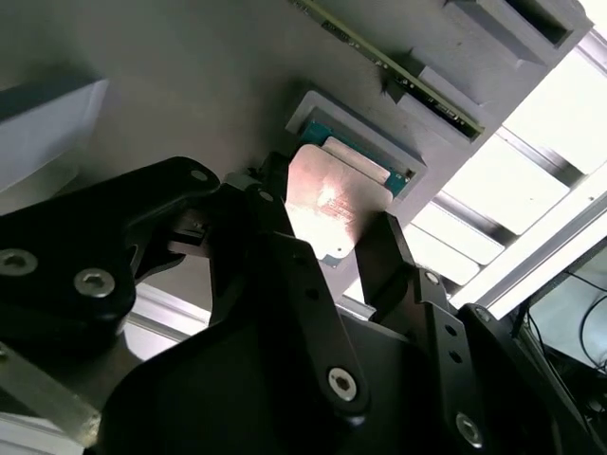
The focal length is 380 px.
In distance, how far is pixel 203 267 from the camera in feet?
0.644

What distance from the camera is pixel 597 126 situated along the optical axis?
0.158m

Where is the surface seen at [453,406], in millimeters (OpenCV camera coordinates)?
(28, 33, 69)

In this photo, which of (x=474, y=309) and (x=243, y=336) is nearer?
(x=243, y=336)

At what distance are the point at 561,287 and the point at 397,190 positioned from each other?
1.222 meters

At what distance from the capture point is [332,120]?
0.459 ft

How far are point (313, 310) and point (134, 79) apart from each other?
0.122m

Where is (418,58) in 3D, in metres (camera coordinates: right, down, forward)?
(0.043, -0.062, 0.139)

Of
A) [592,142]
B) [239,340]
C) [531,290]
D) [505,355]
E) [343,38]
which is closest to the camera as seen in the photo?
[239,340]

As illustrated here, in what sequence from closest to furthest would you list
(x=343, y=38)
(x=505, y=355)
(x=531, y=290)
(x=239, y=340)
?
(x=239, y=340), (x=505, y=355), (x=343, y=38), (x=531, y=290)

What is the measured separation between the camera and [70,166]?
0.166m

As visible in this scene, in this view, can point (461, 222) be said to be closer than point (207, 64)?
No

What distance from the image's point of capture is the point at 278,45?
0.138 meters

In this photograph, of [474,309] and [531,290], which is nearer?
[474,309]

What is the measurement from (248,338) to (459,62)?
0.415ft

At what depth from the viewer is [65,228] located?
0.072 metres

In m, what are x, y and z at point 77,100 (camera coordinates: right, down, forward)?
(-0.082, -0.046, 0.136)

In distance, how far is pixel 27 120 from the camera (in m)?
0.111

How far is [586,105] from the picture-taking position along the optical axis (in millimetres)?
154

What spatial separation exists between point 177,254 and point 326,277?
0.103m

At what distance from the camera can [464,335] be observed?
94mm

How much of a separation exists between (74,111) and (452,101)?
13.6 cm

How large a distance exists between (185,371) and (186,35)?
12.3 cm
